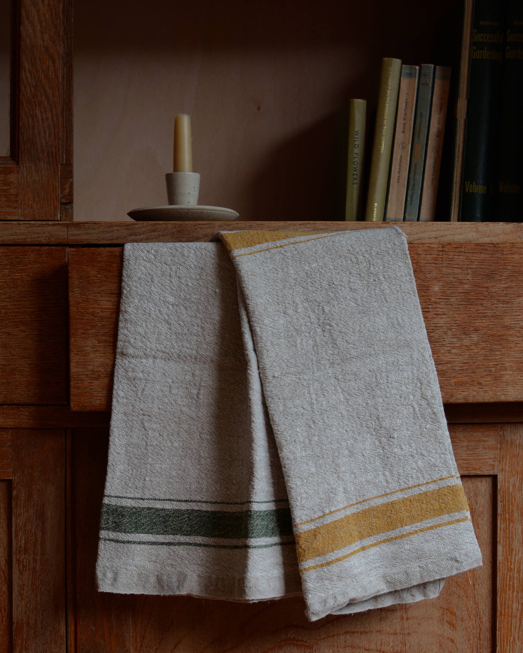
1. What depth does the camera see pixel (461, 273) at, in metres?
Approximately 0.706 metres.
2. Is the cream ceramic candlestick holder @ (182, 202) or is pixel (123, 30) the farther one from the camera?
Pixel (123, 30).
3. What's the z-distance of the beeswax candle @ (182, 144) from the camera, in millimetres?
Approximately 803 millimetres.
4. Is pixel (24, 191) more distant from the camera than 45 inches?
No.
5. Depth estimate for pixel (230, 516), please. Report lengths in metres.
Approximately 0.669 metres.
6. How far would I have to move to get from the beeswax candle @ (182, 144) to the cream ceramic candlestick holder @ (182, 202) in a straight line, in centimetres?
Approximately 7.8 centimetres.
